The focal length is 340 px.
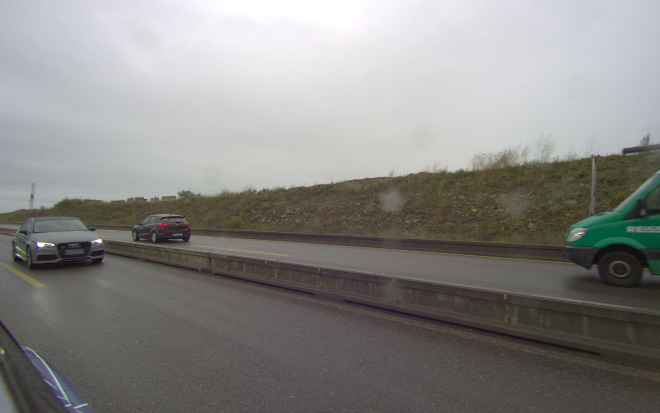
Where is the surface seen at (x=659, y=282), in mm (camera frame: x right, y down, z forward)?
(6157, 1381, 6317)

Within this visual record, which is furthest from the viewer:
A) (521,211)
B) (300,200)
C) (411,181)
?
(300,200)

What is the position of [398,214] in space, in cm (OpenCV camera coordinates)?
(481, 55, 2245)

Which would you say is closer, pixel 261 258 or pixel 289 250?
pixel 261 258

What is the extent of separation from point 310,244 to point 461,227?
850 cm

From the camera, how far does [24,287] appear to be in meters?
7.32

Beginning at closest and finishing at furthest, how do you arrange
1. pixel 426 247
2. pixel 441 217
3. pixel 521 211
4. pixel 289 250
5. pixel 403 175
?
pixel 426 247 < pixel 289 250 < pixel 521 211 < pixel 441 217 < pixel 403 175

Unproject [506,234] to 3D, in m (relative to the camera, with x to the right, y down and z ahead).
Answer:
(8.81, 1.36, 16.64)

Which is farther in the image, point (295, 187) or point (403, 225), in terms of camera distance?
point (295, 187)

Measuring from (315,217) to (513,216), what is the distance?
1386 centimetres

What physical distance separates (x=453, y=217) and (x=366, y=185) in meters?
10.5

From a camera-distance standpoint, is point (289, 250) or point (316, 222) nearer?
point (289, 250)

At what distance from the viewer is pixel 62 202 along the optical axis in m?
66.5

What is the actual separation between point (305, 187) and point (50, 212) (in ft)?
226

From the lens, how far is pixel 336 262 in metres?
10.3

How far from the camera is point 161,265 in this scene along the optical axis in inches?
392

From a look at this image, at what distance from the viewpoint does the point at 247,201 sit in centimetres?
3610

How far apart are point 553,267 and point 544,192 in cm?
1080

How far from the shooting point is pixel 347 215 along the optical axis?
2519cm

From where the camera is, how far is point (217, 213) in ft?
122

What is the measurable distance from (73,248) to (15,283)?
2.54m

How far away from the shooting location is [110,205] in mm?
58637

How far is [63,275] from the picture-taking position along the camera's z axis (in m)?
8.59
